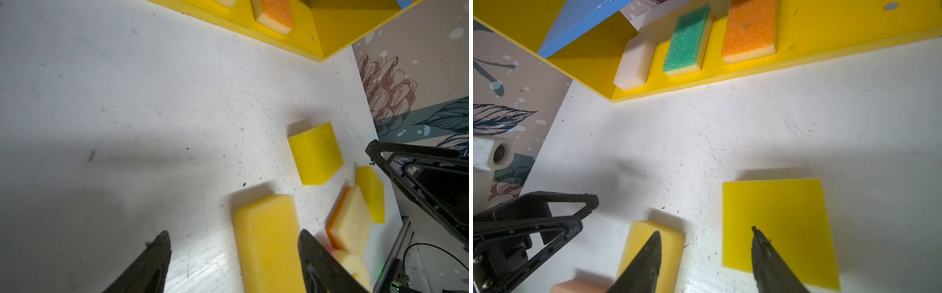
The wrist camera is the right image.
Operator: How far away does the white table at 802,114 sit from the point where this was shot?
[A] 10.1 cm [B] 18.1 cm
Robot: [B] 18.1 cm
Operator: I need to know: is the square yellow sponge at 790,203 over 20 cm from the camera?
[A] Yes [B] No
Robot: [B] No
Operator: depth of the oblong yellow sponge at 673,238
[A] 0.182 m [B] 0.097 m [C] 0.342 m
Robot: [A] 0.182 m
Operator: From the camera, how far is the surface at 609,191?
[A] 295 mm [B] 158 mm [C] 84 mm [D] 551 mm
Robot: [A] 295 mm
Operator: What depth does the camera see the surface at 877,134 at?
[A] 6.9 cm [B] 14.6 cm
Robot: [B] 14.6 cm
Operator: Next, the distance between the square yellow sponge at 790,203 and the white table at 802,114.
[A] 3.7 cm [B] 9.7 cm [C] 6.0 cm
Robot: [B] 9.7 cm
